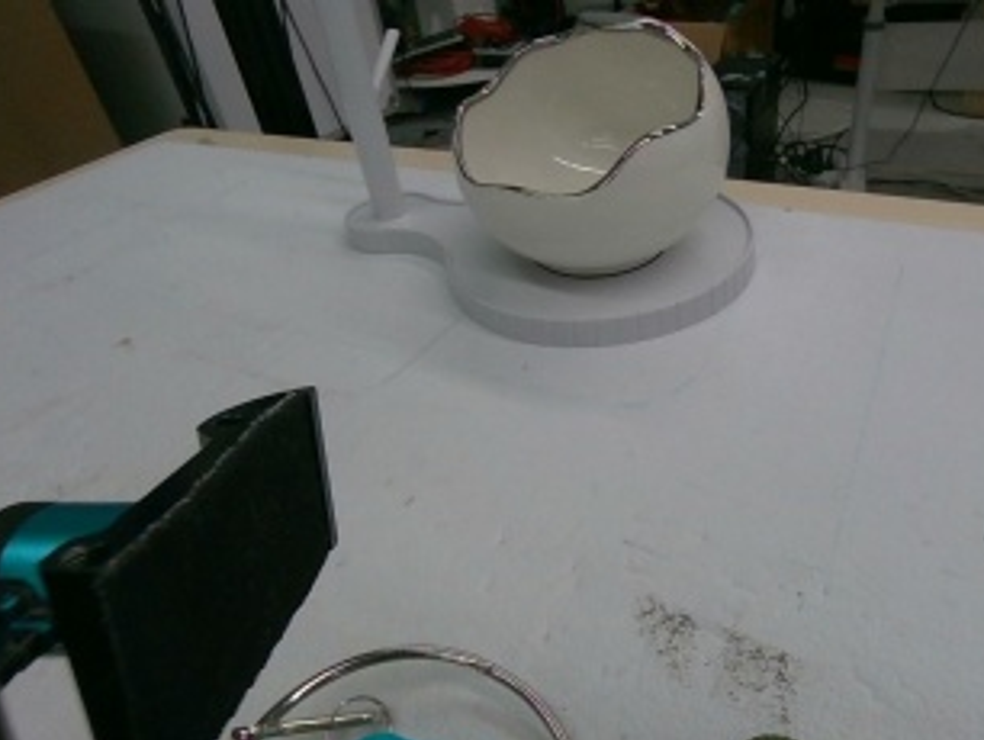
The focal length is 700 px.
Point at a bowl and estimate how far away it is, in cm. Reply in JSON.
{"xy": [593, 133], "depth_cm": 38.4}
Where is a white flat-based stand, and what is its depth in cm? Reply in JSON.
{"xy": [545, 307], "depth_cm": 33.6}
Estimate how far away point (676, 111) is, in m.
0.34
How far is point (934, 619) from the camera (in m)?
0.21
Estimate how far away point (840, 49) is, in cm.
249.1
